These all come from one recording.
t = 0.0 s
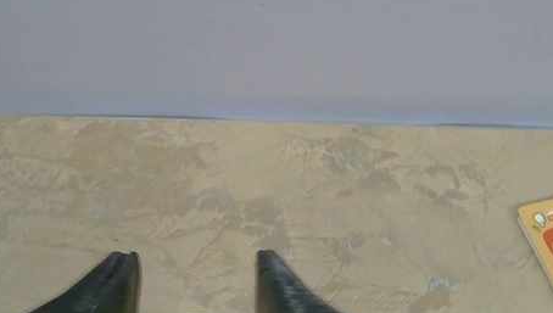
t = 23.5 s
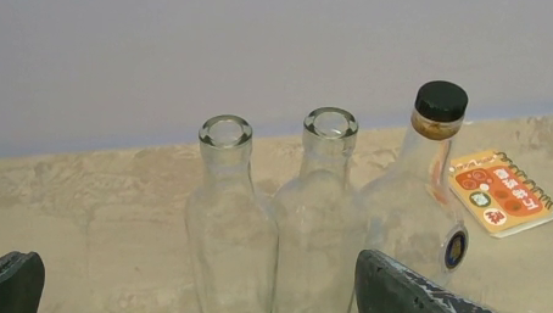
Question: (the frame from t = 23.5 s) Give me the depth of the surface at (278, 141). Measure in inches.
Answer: approximately 26.2 inches

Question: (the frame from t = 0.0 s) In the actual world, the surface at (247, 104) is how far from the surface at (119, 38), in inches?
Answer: approximately 4.8 inches

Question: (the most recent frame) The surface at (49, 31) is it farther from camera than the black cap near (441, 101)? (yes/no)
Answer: yes

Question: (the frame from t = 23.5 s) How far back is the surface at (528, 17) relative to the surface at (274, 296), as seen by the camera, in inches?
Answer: approximately 8.9 inches

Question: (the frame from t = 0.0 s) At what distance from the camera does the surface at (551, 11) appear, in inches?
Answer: approximately 14.8 inches

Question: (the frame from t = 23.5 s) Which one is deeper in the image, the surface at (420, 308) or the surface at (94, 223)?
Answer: the surface at (94, 223)

